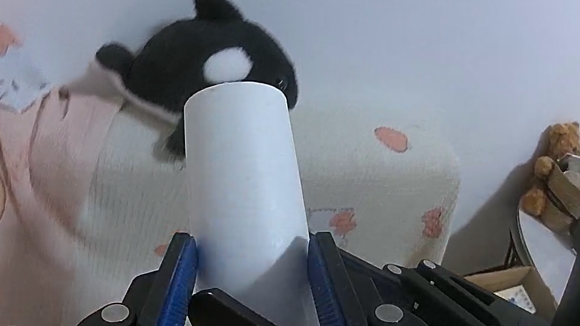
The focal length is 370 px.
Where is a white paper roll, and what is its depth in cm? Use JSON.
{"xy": [247, 213], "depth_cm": 12.3}
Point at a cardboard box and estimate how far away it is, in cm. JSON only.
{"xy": [519, 276], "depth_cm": 39.1}
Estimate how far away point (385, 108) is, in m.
0.562
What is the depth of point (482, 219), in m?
0.837
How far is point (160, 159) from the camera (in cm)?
39.5
